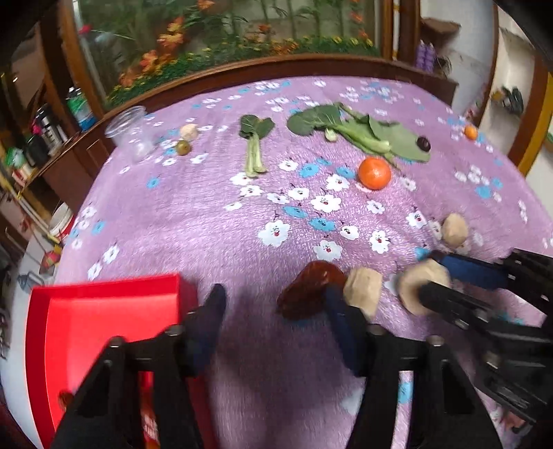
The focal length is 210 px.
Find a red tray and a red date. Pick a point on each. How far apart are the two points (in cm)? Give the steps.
Red tray: at (104, 287), depth ≈ 13.1 cm
Red date: at (309, 290), depth ≈ 12.8 cm
Offset across the image ≈ 16.6 cm
Depth offset = 13.1 - 12.8 = 0.3 cm
Straight-line distance = √(offset across the image² + depth offset²) = √(16.6² + 0.3²) = 16.6 cm
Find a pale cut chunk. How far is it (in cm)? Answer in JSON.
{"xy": [363, 288], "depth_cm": 12.2}
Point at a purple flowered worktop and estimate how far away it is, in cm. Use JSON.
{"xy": [207, 221], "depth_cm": 19.8}
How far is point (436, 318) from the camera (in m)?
0.120
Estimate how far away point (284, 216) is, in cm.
18.9
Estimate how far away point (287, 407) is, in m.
0.104
